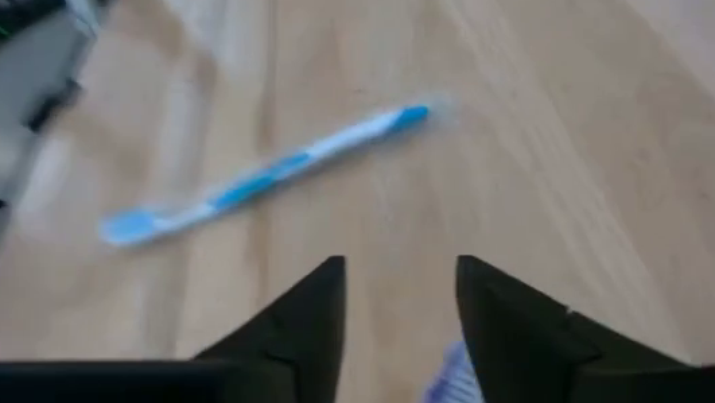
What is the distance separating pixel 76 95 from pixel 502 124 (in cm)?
39.8

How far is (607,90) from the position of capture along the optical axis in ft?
0.584

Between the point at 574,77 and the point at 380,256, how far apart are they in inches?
4.55

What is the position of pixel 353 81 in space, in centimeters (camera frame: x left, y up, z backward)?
(0.2, 6.9, -25.0)

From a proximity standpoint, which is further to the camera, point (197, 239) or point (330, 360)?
point (197, 239)

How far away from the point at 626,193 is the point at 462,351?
0.081 meters

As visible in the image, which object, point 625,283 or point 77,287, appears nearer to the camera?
point 625,283

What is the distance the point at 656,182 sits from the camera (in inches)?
5.93

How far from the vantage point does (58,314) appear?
245 millimetres

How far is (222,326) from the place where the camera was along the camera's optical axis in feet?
0.634

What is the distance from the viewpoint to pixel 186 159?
275 mm

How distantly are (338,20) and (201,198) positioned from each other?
149 mm

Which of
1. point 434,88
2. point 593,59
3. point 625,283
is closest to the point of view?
point 625,283

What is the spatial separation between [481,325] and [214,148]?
0.221 m

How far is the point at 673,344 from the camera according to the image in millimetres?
124

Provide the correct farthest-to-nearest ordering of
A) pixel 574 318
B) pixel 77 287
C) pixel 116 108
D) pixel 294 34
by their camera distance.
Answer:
pixel 116 108 > pixel 294 34 > pixel 77 287 > pixel 574 318

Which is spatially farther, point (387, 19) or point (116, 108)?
point (116, 108)

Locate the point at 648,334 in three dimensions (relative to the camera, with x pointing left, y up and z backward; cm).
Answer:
(-8.6, -4.0, -12.8)

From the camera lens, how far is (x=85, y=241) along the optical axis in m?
0.272

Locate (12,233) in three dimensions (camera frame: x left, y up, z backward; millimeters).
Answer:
(251, -23, -315)

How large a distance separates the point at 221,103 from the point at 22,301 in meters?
0.173

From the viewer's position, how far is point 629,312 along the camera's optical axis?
0.133m

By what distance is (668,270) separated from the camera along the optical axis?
13.5cm
